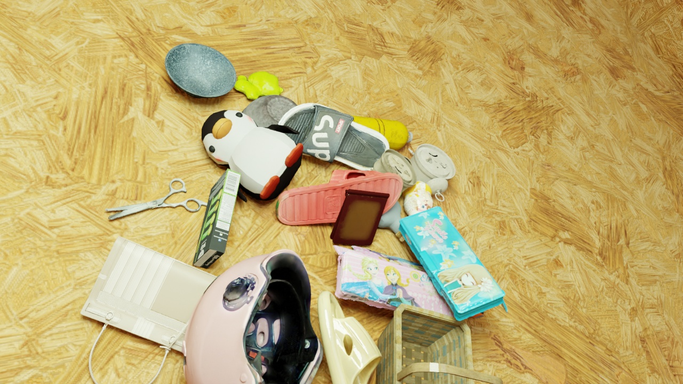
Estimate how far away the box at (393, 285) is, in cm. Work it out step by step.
Opposite edges: (335, 285), (452, 314)
Real size ≈ 22.1 cm
Size in pixels = √((452 - 335)² + (314 - 285)²) = 121 px
Focal length ≈ 490 px
Distance from the camera = focal length · real size / size in pixels = 490 · 22.1 / 121 = 89.5 cm
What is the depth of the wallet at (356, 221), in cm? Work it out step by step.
Opposite edges: (369, 191), (350, 245)
Real size ≈ 10.9 cm
Size in pixels = √((369 - 350)² + (245 - 191)²) = 57 px
Distance from the camera = focal length · real size / size in pixels = 490 · 10.9 / 57 = 93.7 cm
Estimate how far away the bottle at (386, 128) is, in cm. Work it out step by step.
Opposite edges: (353, 116), (399, 149)
Real size ≈ 12.8 cm
Size in pixels = √((399 - 353)² + (149 - 116)²) = 57 px
Distance from the camera = focal length · real size / size in pixels = 490 · 12.8 / 57 = 110.0 cm
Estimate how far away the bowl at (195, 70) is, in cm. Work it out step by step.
Opposite edges: (166, 70), (235, 70)
Real size ≈ 13.6 cm
Size in pixels = 235 - 166 = 69 px
Distance from the camera = focal length · real size / size in pixels = 490 · 13.6 / 69 = 96.6 cm
